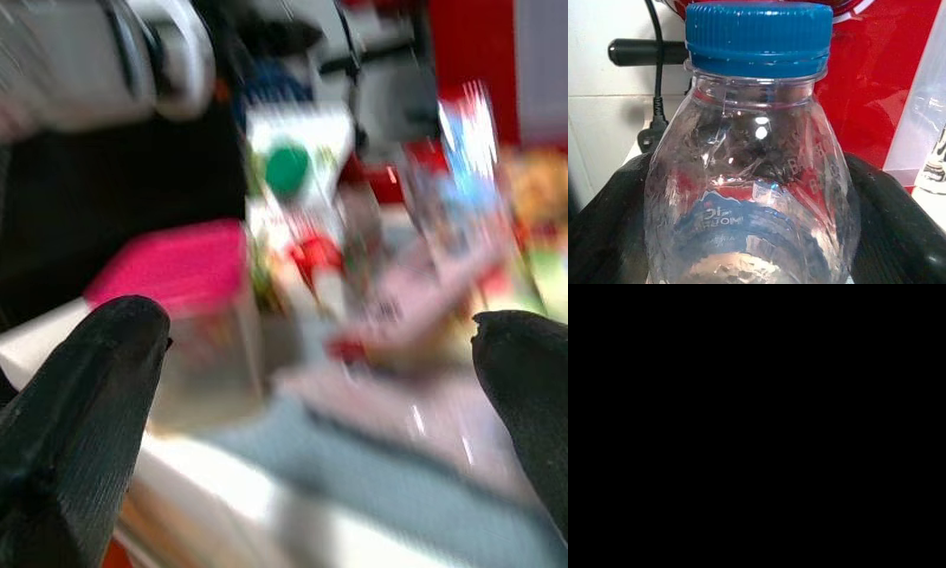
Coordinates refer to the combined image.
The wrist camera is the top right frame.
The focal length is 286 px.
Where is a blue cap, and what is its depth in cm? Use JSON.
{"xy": [757, 29], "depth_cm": 5.7}
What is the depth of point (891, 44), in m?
0.188
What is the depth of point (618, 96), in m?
0.456
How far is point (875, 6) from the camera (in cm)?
17.5
